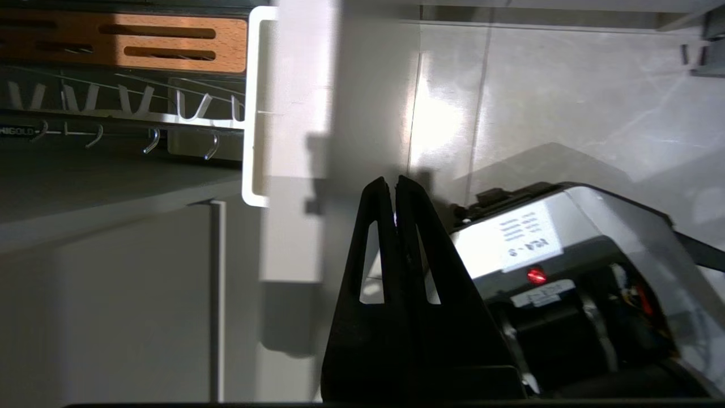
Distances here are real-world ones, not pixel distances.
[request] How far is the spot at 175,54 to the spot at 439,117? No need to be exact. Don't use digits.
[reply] Twenty-four inches.
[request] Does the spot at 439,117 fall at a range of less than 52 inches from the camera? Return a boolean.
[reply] True
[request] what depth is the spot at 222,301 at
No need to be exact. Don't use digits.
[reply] Twenty inches.
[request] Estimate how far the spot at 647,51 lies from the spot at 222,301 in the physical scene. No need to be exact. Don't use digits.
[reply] Thirty-seven inches.
